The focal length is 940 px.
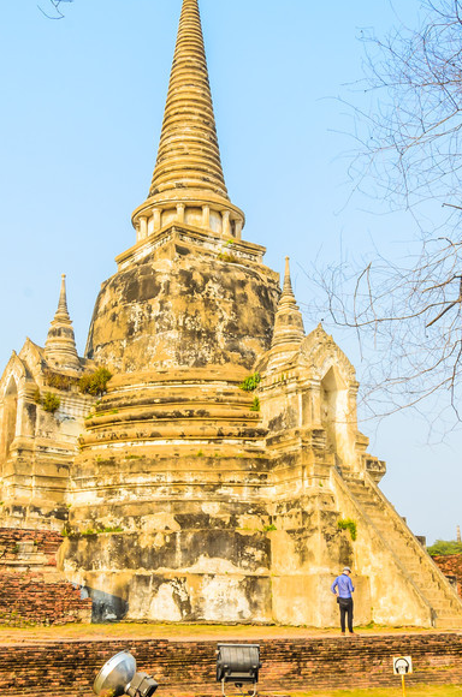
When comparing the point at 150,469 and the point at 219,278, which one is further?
the point at 219,278

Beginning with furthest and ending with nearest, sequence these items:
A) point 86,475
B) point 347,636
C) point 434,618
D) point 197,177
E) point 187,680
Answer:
point 197,177 > point 86,475 > point 434,618 > point 347,636 > point 187,680

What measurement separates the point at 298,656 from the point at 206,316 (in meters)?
11.9

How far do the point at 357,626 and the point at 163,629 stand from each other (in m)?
3.80

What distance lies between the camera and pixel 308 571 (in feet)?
60.6

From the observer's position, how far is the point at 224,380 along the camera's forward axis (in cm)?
2280

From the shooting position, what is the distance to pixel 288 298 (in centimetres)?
2364

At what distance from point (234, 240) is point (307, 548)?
9977mm

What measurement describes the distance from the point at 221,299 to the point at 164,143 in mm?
6536

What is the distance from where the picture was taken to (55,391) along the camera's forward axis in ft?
74.5

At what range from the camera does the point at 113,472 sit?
20.6 m

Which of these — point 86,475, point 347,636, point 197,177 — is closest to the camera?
point 347,636

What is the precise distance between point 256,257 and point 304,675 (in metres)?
14.9

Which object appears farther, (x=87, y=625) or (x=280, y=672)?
(x=87, y=625)

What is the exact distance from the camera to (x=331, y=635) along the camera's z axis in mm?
15090

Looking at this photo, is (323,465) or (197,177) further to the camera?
(197,177)

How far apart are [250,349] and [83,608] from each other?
29.4 feet

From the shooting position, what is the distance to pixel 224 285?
964 inches

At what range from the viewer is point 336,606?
17.9 metres

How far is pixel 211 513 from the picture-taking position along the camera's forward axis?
19.8 meters

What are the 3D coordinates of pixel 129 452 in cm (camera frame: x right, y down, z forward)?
(-229, 234, 2099)

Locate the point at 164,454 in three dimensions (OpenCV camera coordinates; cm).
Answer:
(-147, 234, 2056)

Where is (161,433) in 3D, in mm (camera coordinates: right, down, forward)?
(-1572, 1920, 21174)
